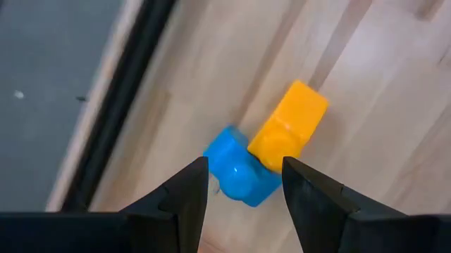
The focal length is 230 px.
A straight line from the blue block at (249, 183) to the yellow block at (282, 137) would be 3.6 cm long.
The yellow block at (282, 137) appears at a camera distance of 14.7 cm.
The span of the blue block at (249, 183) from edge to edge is 2.9 cm.
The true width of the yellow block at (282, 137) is 2.8 cm.
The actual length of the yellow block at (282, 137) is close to 6.4 cm.
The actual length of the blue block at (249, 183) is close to 5.6 cm.
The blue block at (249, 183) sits 14.4 cm from the camera.
